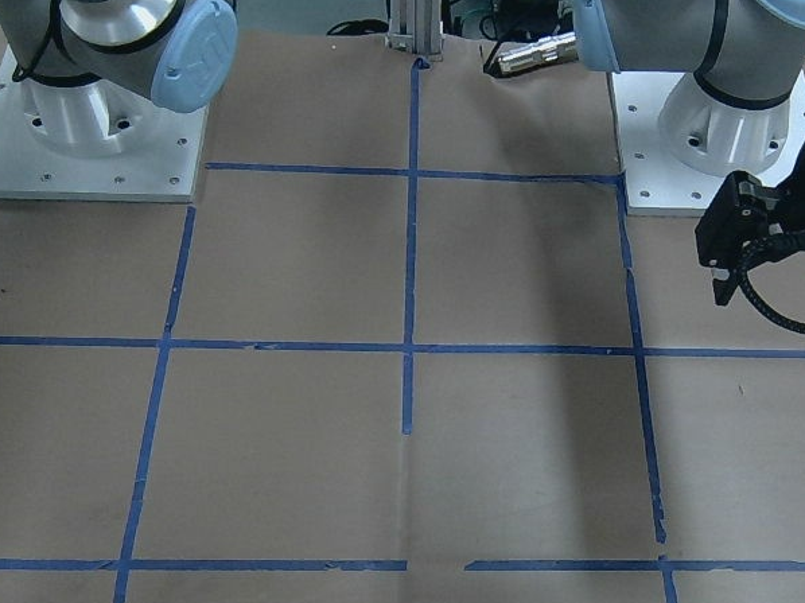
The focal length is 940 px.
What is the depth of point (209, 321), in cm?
98.0
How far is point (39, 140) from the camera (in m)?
1.065
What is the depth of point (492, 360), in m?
0.967
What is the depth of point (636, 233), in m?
1.060
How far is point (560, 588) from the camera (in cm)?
84.7
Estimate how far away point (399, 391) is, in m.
0.942
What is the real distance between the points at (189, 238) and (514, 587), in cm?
52.7
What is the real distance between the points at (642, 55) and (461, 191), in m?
0.250
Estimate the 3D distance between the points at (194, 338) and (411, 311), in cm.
22.5
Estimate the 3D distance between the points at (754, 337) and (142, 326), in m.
0.643
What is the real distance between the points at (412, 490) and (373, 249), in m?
0.295
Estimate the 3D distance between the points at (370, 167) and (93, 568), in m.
0.543
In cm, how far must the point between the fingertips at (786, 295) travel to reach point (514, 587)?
36.3
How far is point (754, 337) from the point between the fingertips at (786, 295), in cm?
37.5
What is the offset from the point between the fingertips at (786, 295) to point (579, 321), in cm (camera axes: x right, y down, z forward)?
-10.2, -2.3, 36.2
